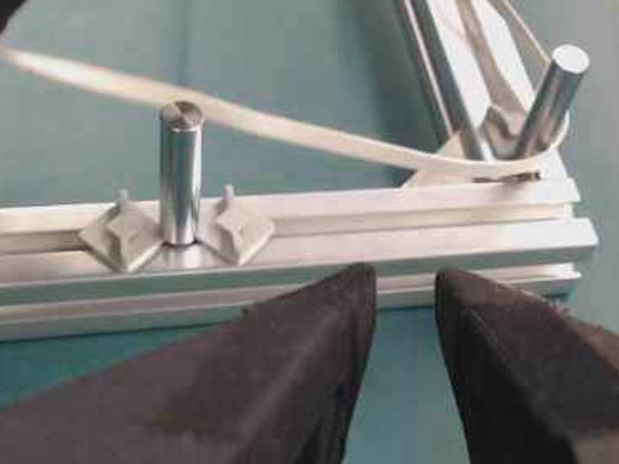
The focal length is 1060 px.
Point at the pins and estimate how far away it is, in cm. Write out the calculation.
Position in the image: (178, 170)
Edge pixels: (161, 174), (202, 174)
Size in pixels = 202 - 161 = 41 px
Real size ≈ 1.2 cm
Distance = focal length × real size / size in pixels = 1060 × 1.2 / 41 = 31.0 cm
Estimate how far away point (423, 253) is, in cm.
34.7
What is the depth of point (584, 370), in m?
0.095
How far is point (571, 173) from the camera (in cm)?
42.6
